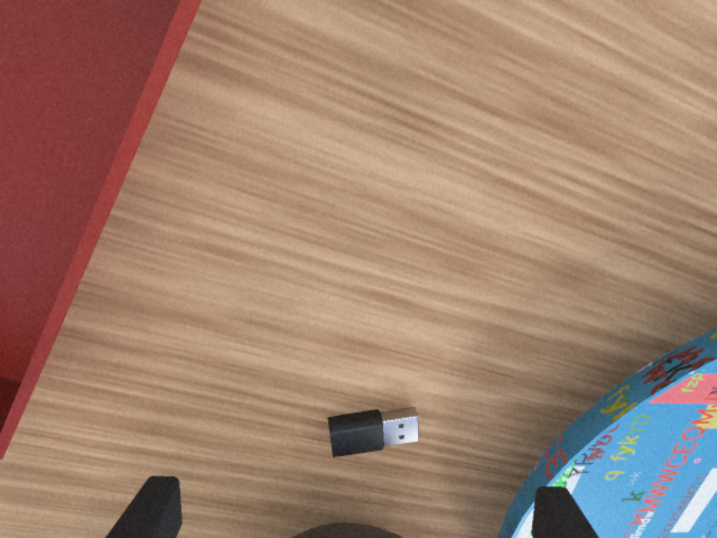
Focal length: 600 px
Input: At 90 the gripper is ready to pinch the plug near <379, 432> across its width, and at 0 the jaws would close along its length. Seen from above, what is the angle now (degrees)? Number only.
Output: 5
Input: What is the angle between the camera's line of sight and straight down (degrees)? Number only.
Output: 33
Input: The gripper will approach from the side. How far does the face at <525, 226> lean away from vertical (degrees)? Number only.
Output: 90
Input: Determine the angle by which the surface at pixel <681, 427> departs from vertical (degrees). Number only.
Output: 90
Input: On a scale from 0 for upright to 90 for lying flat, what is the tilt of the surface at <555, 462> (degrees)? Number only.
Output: 9
